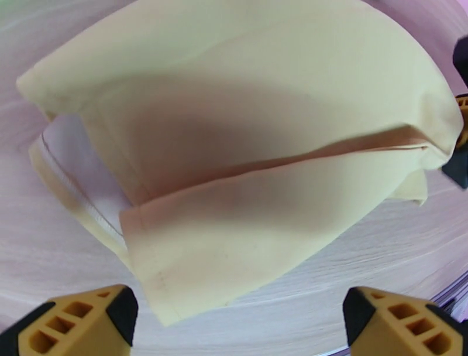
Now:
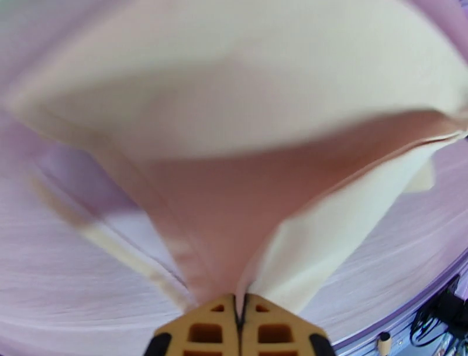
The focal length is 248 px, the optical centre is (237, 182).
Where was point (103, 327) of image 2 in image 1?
hidden
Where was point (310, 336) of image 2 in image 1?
on the gripper
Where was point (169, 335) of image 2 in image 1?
on the gripper
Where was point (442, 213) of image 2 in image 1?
[440, 233]
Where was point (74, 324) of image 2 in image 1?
hidden
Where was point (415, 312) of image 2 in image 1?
hidden
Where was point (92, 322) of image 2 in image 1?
hidden
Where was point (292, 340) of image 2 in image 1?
on the gripper
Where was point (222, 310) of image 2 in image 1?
on the gripper
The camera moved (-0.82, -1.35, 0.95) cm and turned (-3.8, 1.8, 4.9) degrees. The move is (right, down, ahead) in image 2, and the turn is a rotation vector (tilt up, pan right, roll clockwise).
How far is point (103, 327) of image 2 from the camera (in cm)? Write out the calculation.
In image 1: hidden, so can't triangulate
Estimated depth: about 15.8 cm
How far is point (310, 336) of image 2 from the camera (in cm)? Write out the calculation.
In image 1: it moves with the camera, so can't triangulate
Estimated depth: about 5.9 cm
